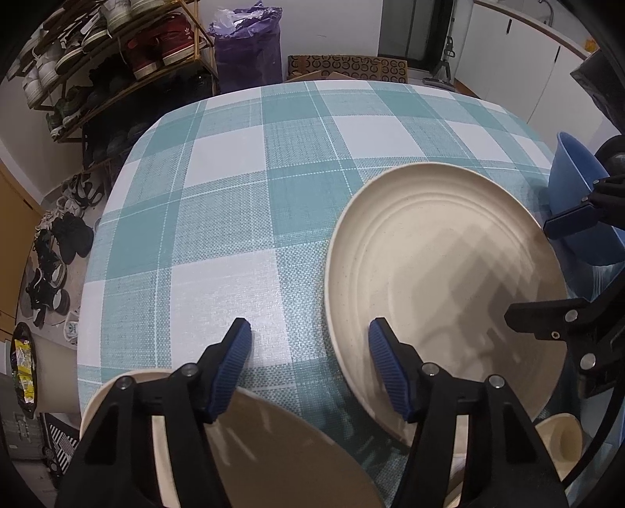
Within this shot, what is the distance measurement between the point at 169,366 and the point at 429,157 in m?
0.271

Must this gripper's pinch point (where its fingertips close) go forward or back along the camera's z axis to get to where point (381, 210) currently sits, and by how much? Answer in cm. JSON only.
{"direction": "forward", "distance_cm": 2.6}

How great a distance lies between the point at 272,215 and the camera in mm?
165

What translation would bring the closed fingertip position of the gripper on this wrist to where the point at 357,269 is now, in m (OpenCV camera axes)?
(0.028, -0.029, 0.010)

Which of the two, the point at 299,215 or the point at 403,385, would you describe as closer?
the point at 403,385

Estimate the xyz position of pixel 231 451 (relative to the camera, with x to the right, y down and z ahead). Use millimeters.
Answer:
(-40, 97, 87)

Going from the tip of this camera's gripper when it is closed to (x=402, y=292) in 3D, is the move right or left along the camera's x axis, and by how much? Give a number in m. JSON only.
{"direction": "right", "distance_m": 0.056}

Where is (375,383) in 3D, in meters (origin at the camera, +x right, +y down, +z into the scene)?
(0.033, 0.063, 0.107)

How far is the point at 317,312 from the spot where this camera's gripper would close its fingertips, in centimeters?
0.7

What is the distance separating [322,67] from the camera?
67.5cm

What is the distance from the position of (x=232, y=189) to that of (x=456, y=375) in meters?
0.206

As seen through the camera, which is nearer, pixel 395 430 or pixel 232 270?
pixel 395 430

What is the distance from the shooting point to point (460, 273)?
14.2 centimetres

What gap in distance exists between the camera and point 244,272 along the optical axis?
0.480 ft

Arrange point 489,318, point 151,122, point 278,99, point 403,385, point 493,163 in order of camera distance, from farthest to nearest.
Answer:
point 151,122
point 278,99
point 493,163
point 489,318
point 403,385

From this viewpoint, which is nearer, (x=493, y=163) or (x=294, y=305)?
(x=294, y=305)

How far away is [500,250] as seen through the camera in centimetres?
14.7

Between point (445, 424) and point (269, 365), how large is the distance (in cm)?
9.6

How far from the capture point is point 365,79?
72.1cm

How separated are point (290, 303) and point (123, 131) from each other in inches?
36.32

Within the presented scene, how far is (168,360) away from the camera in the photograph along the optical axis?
0.394 feet

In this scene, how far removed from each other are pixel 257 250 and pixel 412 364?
0.113 m

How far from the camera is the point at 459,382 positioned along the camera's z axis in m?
0.066

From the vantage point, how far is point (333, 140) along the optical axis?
0.664 feet

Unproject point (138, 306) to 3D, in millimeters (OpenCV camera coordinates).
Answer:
(-121, 33, 135)

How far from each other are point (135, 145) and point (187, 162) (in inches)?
4.93

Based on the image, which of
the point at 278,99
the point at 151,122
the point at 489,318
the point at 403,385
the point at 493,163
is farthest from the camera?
the point at 151,122
